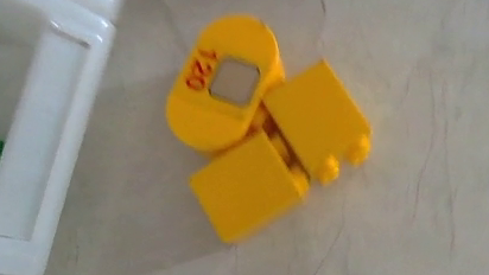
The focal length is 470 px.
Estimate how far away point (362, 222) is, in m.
0.22
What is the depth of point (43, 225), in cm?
19.6
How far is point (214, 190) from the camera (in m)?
0.20
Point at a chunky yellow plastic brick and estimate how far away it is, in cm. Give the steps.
Pixel: (323, 126)
Edges: (294, 78), (344, 159)
Span in pixels = √((344 - 294)² + (159 - 78)²) = 95 px
Actual span ≈ 4.0 cm
Depth = focal length × actual span / span in pixels = 470 × 4.0 / 95 = 19.8 cm
